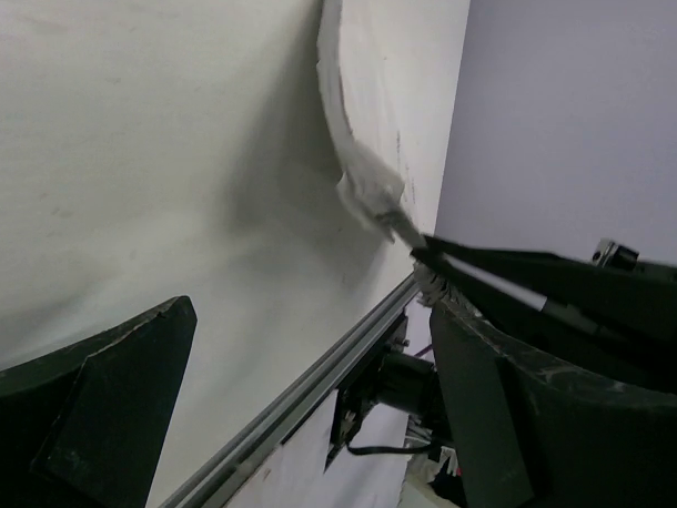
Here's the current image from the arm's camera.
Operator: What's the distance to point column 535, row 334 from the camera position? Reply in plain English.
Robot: 180 millimetres, roughly.
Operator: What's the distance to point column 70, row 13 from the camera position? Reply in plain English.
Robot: 128 millimetres, roughly.
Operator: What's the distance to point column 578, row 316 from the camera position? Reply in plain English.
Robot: 172 millimetres, roughly.
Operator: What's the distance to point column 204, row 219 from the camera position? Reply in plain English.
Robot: 201 millimetres, roughly.
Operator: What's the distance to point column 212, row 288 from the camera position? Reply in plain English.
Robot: 216 millimetres, roughly.
